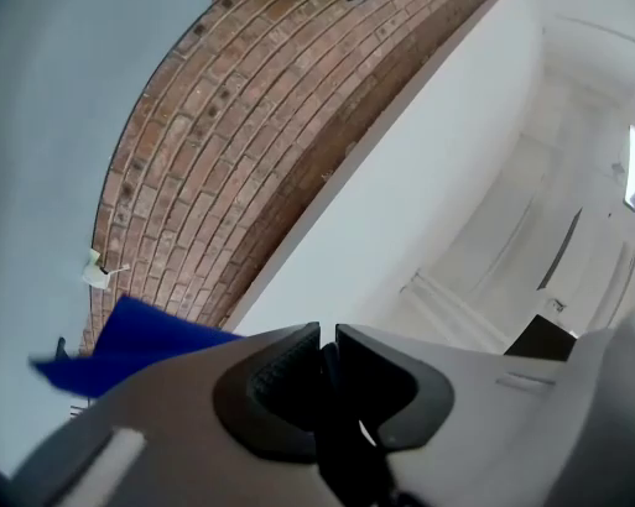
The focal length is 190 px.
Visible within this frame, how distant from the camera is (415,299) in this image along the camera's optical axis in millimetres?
1659

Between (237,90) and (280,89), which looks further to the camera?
(280,89)

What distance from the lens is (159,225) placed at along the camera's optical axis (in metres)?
0.539

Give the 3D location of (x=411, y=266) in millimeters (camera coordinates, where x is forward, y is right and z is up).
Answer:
(1473, 789, -119)

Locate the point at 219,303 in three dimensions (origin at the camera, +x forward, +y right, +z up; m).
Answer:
(0.897, -0.499, -0.262)

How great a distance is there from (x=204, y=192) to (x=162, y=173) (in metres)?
0.148

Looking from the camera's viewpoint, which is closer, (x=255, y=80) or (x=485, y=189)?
(x=255, y=80)

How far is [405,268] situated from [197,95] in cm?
159.6

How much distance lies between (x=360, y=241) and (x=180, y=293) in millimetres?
878

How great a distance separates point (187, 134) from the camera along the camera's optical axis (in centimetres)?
42.1

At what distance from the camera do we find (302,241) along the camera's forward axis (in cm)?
71.1

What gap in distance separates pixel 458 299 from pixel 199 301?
1917mm

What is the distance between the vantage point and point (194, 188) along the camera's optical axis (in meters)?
0.533

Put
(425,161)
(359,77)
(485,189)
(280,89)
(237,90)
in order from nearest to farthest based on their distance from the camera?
(237,90), (280,89), (359,77), (425,161), (485,189)

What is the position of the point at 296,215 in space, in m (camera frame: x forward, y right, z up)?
(0.794, -0.092, 0.163)

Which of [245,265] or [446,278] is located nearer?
[245,265]

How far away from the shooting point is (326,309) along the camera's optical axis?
115.7cm

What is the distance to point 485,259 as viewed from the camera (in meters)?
1.396

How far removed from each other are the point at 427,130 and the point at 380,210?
429 millimetres

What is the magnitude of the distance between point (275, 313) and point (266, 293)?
17.8 centimetres

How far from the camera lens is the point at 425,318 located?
158.7 cm

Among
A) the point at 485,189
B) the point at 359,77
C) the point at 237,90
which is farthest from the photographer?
the point at 485,189

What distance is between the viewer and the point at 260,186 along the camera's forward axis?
25.18 inches
